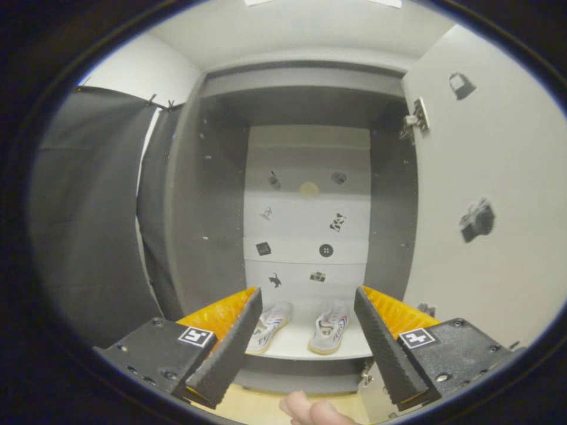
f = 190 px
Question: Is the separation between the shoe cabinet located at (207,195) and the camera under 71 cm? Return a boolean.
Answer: True

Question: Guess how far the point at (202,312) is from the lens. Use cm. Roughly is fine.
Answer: 10

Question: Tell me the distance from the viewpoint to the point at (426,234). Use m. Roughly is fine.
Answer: 0.19

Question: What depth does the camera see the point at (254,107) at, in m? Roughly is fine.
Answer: 0.34

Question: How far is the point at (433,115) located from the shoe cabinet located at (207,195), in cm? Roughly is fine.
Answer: 38

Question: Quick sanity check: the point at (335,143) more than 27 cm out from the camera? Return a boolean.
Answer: True

